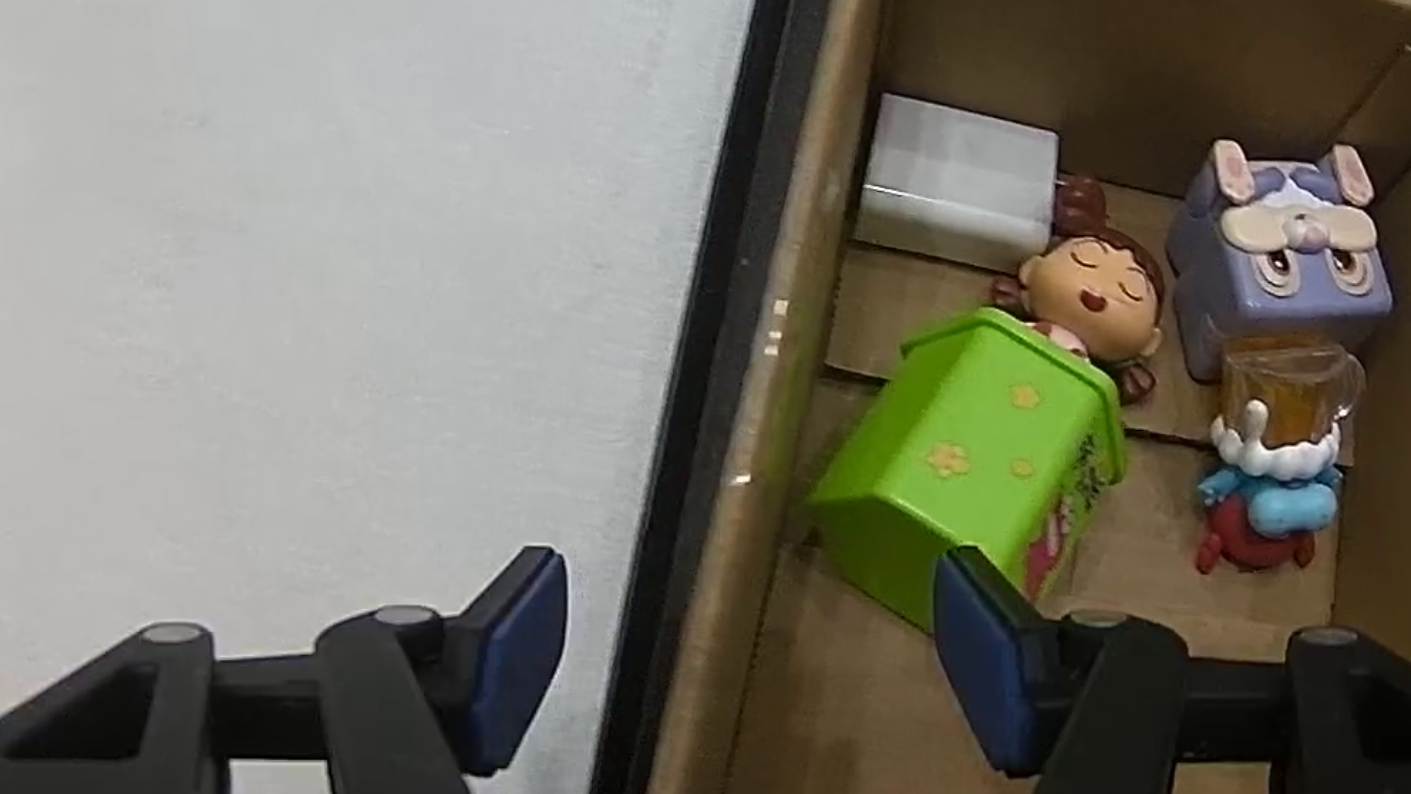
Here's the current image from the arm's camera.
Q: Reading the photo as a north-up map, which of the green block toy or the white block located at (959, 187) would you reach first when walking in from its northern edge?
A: the white block
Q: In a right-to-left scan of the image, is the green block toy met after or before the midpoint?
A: before
